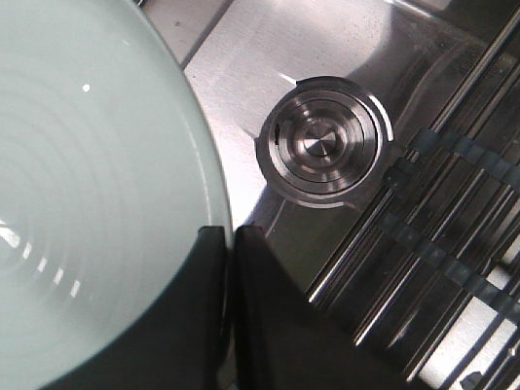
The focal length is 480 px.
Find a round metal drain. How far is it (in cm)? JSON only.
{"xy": [324, 134], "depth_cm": 49.8}
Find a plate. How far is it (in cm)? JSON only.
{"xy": [73, 181], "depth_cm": 13.6}
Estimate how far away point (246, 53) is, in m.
0.54
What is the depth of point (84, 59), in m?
0.13
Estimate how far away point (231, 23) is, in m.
0.56
